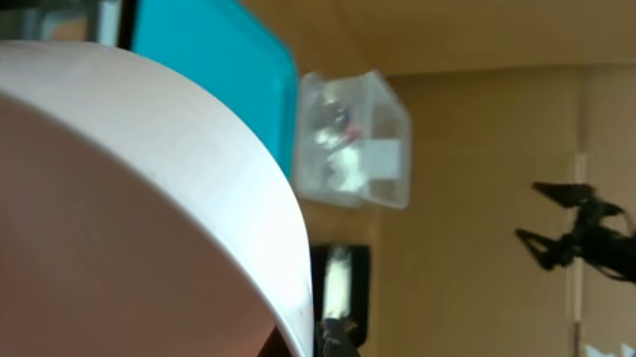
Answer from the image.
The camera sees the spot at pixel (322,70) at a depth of 76.6 centimeters.
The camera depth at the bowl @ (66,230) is 13.2 centimeters.
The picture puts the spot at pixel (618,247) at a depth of 68.2 centimeters.
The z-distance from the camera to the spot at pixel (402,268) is 120.0 centimeters.
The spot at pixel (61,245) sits 13.3 centimeters from the camera.
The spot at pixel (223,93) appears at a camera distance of 48.2 centimeters.
